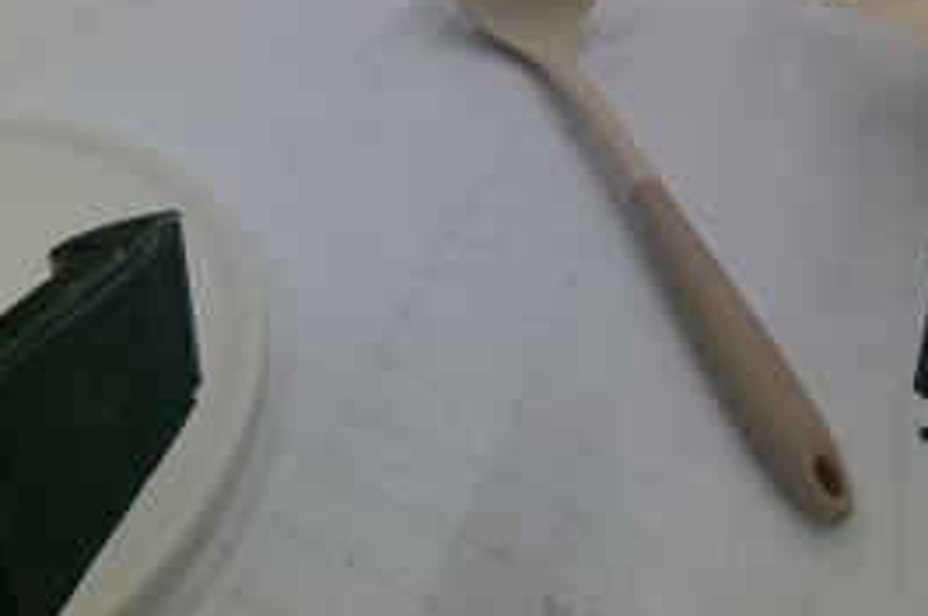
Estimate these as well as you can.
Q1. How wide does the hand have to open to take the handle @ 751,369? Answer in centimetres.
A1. 2.0

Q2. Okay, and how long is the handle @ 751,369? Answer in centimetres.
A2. 13.2

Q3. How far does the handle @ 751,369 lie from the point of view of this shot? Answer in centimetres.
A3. 24.2

